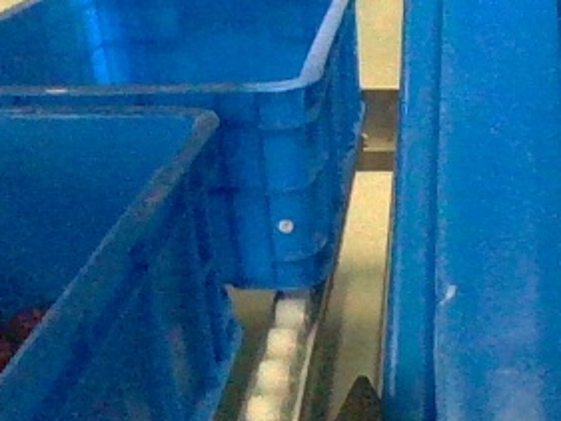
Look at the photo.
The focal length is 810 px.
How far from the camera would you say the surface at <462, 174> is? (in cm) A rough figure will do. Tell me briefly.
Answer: About 9 centimetres.
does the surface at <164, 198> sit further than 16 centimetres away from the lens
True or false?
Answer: true
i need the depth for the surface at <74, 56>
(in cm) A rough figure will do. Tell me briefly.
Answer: 92 centimetres or so.
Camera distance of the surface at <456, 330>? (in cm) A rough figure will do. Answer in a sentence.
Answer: It's about 8 centimetres away.
